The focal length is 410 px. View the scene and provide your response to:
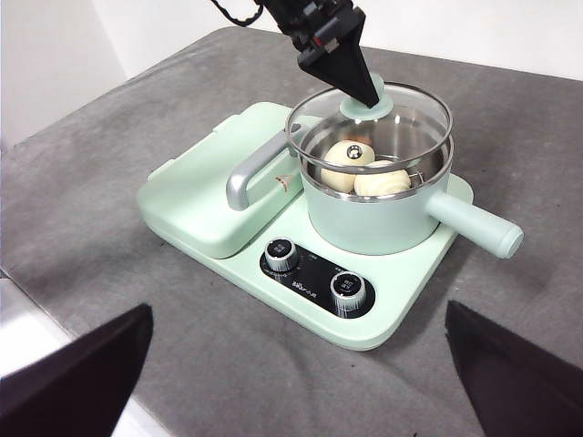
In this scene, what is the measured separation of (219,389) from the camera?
0.411m

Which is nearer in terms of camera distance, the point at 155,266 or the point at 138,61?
the point at 155,266

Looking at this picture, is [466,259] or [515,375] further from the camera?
[466,259]

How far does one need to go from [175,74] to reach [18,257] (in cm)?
53.4

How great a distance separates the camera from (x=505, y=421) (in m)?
0.093

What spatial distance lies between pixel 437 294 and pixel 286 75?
0.588 m

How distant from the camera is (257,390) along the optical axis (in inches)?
15.94

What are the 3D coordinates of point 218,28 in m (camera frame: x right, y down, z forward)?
(-0.215, -0.504, 1.100)

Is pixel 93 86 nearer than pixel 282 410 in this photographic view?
No

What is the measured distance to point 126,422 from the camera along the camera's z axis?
0.401 meters

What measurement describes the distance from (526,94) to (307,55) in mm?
479

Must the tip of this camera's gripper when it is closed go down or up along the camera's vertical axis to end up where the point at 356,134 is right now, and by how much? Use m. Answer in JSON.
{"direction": "up", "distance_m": 0.122}

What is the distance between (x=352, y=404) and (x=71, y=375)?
343 millimetres

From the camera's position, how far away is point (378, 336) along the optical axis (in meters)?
0.371

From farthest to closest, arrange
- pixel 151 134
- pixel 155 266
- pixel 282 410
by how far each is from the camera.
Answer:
pixel 151 134 → pixel 155 266 → pixel 282 410

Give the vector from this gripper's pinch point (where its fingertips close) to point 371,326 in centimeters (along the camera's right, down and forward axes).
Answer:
(6.5, 7.0, 25.3)

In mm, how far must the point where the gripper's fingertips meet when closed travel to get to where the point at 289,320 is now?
341

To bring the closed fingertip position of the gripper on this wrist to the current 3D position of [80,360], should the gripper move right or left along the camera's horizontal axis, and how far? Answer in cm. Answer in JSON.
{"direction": "left", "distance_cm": 4.8}

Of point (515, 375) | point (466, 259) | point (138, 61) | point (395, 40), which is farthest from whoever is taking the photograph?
point (138, 61)

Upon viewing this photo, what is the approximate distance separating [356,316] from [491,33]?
62.5cm

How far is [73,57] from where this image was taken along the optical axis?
1438mm

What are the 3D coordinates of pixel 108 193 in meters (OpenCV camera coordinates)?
(-0.306, -0.038, 0.663)

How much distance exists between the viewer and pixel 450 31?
30.79 inches

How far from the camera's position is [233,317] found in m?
0.467

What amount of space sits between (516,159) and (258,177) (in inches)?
14.66

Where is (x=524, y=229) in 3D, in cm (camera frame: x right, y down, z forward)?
(27.2, 1.5, 49.8)

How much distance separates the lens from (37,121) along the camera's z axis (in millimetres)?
1443
